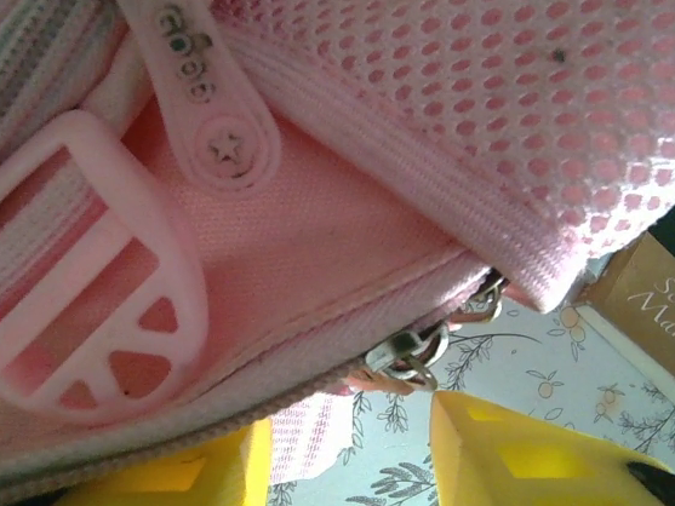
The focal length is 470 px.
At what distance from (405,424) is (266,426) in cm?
14.2

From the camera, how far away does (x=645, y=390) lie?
10.08 inches

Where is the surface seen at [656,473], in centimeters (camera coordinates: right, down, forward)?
(4.2, 2.9, 6.1)

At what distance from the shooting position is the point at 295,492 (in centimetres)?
19.9

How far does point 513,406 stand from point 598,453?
18.1cm

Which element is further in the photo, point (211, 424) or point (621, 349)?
point (621, 349)

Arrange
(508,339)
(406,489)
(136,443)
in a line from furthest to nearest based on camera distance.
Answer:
(508,339)
(406,489)
(136,443)

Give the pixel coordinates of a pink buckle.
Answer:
(66,282)

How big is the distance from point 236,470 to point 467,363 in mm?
182

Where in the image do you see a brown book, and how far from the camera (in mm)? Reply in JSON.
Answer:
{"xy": [665, 305], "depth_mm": 255}

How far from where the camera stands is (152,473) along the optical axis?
6.5 centimetres

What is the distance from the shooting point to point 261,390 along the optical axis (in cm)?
6.3

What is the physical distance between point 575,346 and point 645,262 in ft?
0.21

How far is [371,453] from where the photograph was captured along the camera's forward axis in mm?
211

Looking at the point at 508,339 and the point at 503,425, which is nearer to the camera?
the point at 503,425

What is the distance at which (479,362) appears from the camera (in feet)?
0.77

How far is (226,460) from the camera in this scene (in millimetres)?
68

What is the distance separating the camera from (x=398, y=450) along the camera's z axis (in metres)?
0.21

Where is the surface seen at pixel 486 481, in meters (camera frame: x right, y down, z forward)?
(0.019, 0.030, 0.061)
